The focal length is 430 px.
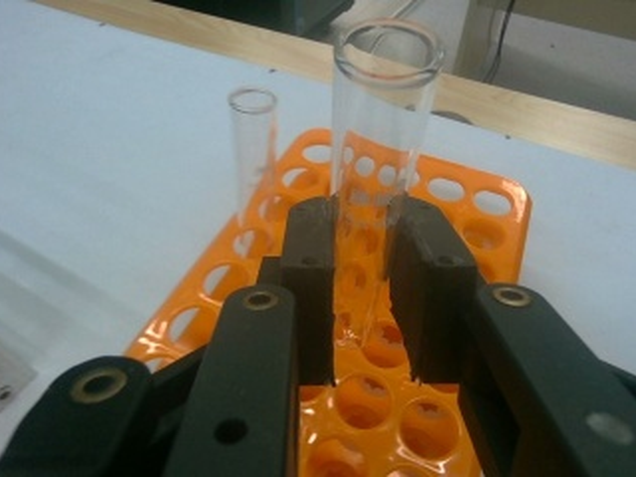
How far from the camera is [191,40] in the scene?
0.447 meters

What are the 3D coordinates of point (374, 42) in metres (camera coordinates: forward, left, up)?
(0.069, -0.009, 0.032)

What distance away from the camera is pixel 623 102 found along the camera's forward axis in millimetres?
1519

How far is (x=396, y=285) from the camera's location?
9.4 cm

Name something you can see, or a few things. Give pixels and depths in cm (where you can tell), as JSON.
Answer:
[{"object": "orange rack", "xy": [495, 213], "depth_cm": 21.1}, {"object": "clear glass test tube", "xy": [376, 150]}]

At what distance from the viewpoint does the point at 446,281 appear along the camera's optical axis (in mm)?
78

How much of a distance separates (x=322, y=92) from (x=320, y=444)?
284mm

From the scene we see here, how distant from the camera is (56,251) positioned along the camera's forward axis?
24.9 cm

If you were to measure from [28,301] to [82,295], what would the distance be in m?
0.027

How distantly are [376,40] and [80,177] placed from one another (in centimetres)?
27.5

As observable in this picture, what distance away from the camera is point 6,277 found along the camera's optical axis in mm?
237

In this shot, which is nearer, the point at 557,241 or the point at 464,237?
the point at 464,237

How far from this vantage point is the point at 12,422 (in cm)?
18.9

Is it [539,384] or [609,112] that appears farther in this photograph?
[609,112]

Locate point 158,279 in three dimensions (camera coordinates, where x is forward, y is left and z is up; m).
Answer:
(0.235, 0.086, -0.022)

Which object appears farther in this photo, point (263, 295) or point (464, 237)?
point (464, 237)

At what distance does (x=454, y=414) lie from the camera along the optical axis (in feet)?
0.461

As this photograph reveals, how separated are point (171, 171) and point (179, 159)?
0.042ft
